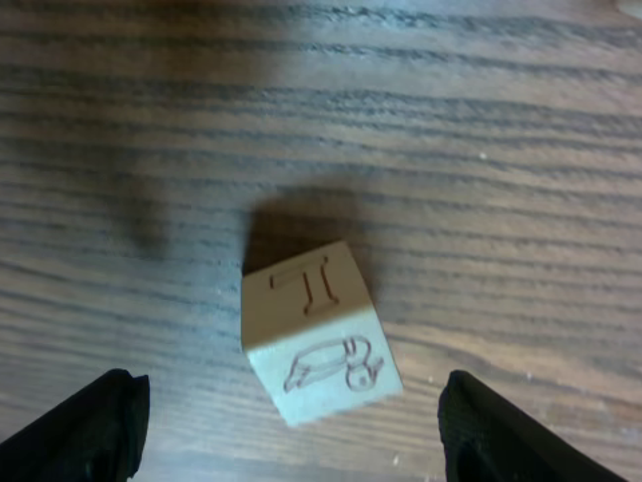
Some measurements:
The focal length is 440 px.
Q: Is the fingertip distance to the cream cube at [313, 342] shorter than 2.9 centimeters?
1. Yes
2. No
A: 1.
